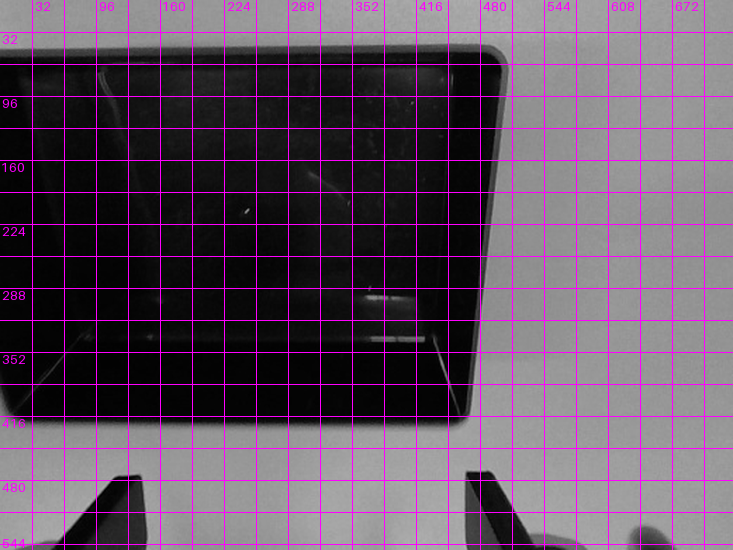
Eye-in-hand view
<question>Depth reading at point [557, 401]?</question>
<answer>49.6 cm, roughly.</answer>
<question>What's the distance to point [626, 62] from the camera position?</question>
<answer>Close to 38.4 cm.</answer>
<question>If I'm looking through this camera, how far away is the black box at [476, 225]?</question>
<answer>Around 36.0 cm.</answer>
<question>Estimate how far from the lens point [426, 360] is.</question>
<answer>It's about 44.2 cm away.</answer>
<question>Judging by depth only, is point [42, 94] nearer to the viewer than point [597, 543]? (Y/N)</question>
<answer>Y.</answer>
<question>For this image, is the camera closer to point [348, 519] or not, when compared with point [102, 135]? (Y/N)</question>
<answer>N.</answer>
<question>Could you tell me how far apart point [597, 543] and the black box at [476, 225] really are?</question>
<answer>Approximately 41.0 cm.</answer>
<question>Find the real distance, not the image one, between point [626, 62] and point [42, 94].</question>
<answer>About 41.4 cm.</answer>
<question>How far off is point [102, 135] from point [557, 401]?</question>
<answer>Around 44.0 cm, point to point.</answer>
